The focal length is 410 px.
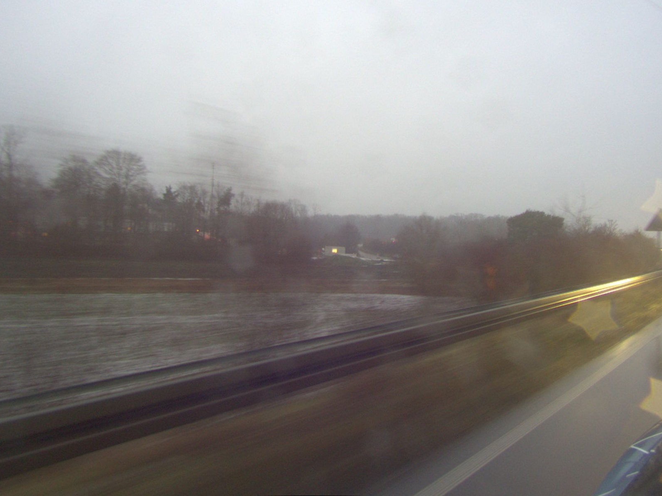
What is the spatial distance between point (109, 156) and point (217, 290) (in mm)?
2384

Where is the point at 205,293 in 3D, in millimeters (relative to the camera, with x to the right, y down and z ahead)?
(-1721, 592, 5537)

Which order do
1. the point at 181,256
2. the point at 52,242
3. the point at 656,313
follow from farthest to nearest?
the point at 656,313, the point at 181,256, the point at 52,242

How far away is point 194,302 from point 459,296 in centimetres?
737

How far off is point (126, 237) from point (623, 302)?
11476 millimetres

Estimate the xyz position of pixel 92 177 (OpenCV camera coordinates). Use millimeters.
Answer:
(-3351, -956, 5614)

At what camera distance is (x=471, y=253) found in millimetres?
12631

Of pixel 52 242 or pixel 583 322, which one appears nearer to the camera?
pixel 52 242

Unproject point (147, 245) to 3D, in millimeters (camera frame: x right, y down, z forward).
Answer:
(-2531, -37, 5544)

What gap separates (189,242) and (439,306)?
617 centimetres

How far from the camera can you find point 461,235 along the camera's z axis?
1117 cm

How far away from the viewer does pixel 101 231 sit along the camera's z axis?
471cm

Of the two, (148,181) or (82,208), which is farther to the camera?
(148,181)

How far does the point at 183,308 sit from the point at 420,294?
6070 millimetres

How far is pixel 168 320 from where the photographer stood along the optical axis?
28.3 metres

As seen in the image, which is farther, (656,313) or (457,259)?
(457,259)

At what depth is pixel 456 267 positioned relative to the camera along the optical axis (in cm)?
1219

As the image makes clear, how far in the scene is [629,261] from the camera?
25.3 metres

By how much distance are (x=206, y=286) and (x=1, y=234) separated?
2479 millimetres

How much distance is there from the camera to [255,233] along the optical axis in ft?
21.1

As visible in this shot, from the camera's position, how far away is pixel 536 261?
15.2 m

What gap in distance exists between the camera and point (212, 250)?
6273mm

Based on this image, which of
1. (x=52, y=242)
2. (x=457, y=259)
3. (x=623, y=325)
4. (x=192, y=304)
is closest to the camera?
(x=52, y=242)
